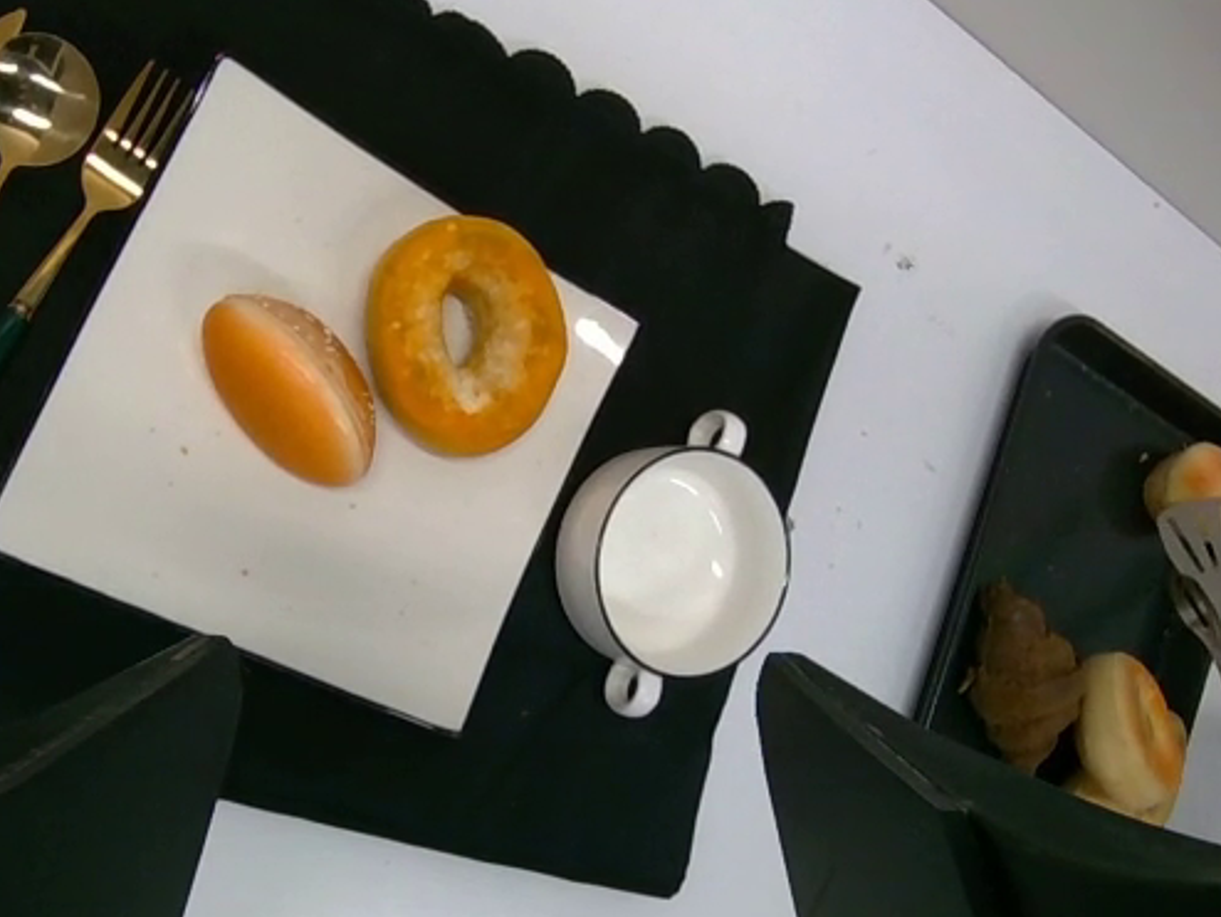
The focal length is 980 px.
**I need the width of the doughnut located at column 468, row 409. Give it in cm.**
8.3 centimeters

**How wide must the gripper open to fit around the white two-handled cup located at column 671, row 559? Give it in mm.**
Just about 113 millimeters.

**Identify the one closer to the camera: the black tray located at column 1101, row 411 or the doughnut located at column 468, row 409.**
The closer one is the doughnut.

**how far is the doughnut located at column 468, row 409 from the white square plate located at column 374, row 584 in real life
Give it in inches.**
Around 3.4 inches, point to point.

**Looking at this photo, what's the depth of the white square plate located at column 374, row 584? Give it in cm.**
Somewhere near 42.4 centimeters.

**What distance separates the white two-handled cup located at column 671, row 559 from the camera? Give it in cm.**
Looks like 48.0 centimeters.

